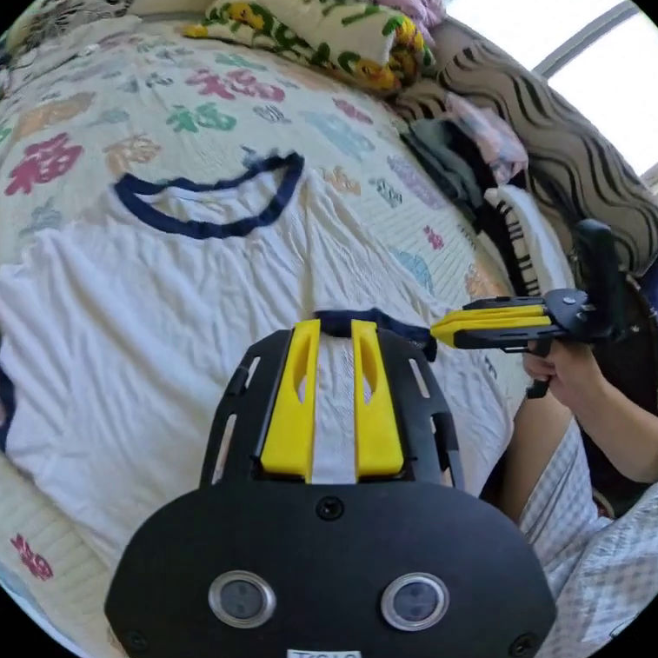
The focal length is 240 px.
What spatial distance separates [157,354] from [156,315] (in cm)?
3.2

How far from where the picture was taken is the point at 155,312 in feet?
0.547

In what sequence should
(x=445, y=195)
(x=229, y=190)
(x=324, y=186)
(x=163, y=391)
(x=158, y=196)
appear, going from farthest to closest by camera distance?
(x=445, y=195), (x=324, y=186), (x=229, y=190), (x=158, y=196), (x=163, y=391)

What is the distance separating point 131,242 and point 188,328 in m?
0.100

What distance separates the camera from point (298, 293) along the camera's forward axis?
9.02 inches

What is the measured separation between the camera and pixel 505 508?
0.999 feet

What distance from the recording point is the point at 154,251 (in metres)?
0.178

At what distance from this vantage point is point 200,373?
0.561ft

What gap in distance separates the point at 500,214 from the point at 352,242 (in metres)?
0.446

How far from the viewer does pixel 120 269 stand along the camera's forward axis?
160 millimetres

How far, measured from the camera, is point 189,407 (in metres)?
0.160

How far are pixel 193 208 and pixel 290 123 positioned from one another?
28.0 cm

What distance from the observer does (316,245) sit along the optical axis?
257mm

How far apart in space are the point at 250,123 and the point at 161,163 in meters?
0.169

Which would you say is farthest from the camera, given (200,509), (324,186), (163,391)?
(324,186)

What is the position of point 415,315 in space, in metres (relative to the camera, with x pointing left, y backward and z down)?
(-0.108, -0.295, -0.016)

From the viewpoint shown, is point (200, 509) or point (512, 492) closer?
point (200, 509)

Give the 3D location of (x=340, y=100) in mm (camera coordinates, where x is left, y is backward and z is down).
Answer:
(-25, -494, -633)

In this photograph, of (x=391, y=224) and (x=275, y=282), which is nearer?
(x=275, y=282)

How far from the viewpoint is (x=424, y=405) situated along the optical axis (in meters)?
0.076

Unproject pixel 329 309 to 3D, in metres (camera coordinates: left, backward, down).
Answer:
(0.000, -0.239, -0.020)

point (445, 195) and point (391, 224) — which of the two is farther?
point (445, 195)

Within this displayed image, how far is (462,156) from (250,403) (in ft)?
2.472
